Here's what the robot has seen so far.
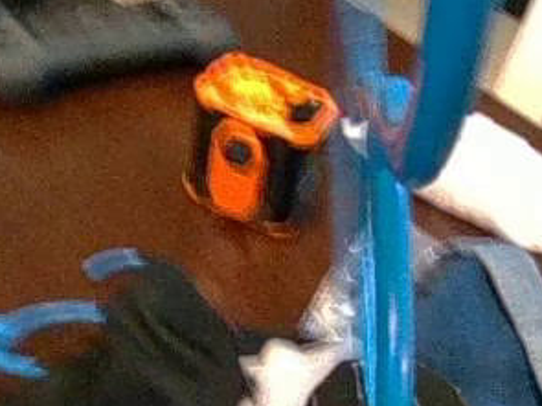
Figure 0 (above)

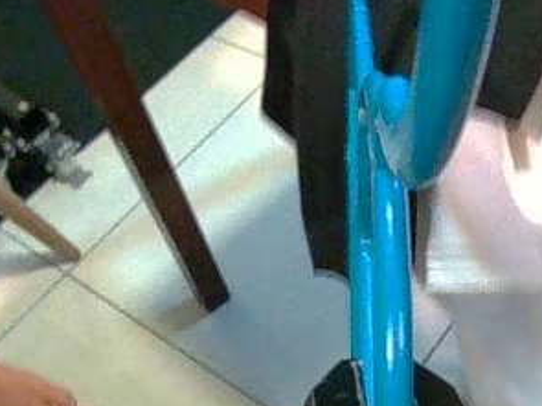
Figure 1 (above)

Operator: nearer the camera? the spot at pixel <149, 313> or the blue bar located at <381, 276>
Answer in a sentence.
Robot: When the spot at pixel <149, 313> and the blue bar located at <381, 276> are compared by distance to the camera, the closer is the blue bar located at <381, 276>.
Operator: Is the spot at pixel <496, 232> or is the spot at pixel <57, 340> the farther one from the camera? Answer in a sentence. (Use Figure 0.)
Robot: Between the spot at pixel <496, 232> and the spot at pixel <57, 340>, the object deeper in the scene is the spot at pixel <496, 232>.
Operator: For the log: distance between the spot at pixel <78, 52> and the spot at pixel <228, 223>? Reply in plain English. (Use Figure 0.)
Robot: Straight-line distance, the spot at pixel <78, 52> to the spot at pixel <228, 223>: 19.1 cm.
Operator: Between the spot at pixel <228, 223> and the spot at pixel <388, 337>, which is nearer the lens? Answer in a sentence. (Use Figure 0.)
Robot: Depth-wise, of the spot at pixel <388, 337> and the spot at pixel <228, 223>, the nearer is the spot at pixel <388, 337>.
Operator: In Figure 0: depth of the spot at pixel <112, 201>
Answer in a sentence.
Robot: The scene depth at the spot at pixel <112, 201> is 49.9 cm.
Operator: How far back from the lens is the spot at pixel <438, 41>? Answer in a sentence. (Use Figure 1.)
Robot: The camera's distance to the spot at pixel <438, 41> comes out to 6.3 cm.
